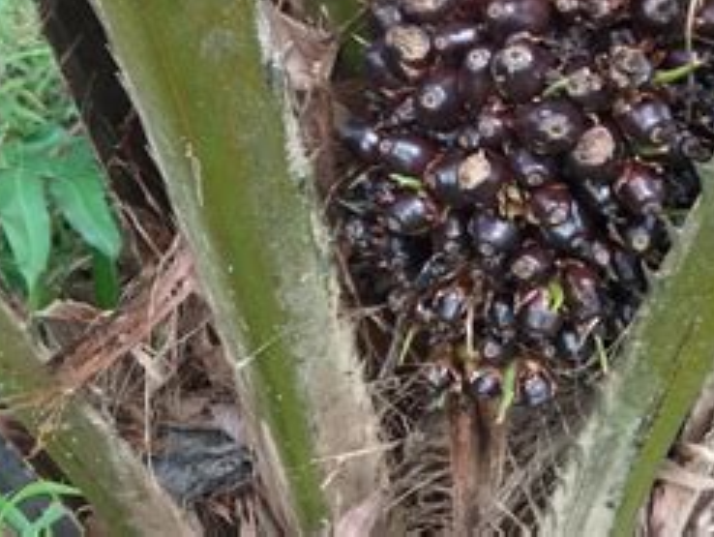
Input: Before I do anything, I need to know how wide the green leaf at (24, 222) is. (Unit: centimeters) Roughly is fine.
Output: 4
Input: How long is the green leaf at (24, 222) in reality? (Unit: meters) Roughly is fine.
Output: 0.09
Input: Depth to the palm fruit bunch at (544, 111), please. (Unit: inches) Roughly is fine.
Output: 50
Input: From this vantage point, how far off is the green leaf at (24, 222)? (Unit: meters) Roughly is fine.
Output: 1.65
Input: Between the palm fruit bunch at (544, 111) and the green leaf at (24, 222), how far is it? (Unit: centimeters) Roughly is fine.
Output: 54
